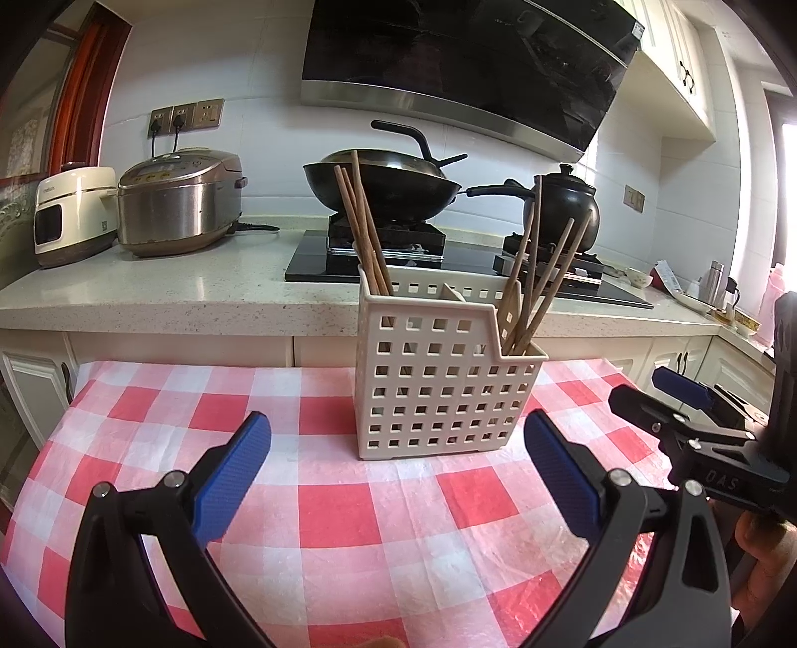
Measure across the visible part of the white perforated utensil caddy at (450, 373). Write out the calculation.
True span ≈ 16.2 cm
Edge pixels: (448, 453), (454, 271)
Span in the image = √((454 - 448)² + (453 - 271)²) = 182 px
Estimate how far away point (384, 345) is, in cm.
20.1
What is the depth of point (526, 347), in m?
0.250
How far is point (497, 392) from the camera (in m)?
0.234
